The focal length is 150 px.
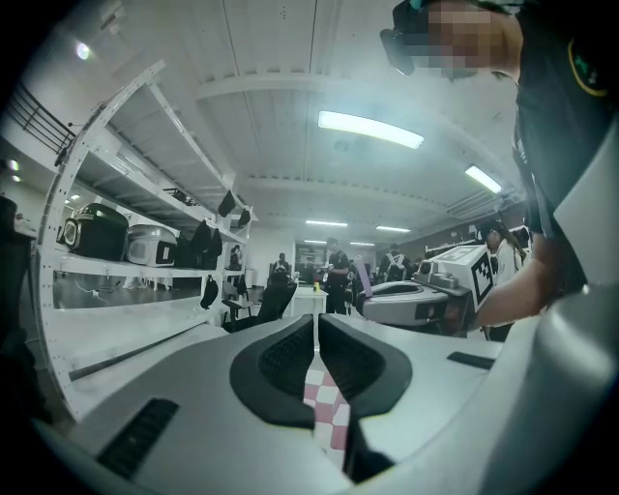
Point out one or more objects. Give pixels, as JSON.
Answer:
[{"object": "checked cloth", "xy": [327, 408]}]

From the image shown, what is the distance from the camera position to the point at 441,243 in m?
3.74

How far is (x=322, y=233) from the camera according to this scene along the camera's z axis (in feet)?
16.43

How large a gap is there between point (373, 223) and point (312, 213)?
82.17 inches

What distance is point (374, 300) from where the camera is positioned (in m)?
0.13

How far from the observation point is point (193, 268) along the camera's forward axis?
3.733 feet

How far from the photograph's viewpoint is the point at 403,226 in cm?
443.5

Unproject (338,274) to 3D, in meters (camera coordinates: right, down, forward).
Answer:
(0.438, 0.458, 2.337)

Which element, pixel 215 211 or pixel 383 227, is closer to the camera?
pixel 215 211

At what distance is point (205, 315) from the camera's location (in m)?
1.04

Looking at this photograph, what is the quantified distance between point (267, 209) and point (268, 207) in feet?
0.45

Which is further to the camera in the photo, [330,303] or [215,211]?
[330,303]

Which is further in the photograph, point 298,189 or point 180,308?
point 298,189

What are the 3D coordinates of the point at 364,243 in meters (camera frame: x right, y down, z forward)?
(1.843, -0.103, 5.022)

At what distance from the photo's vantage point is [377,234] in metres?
5.01

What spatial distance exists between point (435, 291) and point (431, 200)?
14.014ft

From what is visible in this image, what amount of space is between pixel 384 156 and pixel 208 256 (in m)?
2.67

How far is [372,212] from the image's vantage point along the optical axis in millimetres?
3950
